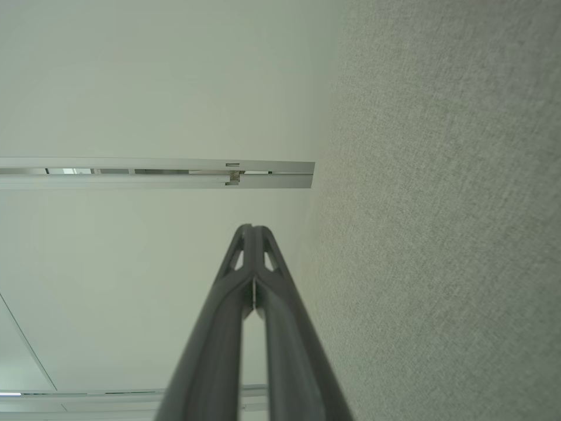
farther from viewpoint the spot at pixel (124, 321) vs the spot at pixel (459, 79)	the spot at pixel (124, 321)
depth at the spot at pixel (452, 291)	17.1 centimetres
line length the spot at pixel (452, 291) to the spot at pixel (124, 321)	93.6 centimetres
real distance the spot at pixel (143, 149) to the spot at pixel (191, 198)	16.1 centimetres
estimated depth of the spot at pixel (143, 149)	62.2 centimetres
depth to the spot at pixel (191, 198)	69.3 centimetres
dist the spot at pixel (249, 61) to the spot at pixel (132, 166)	34.6 centimetres
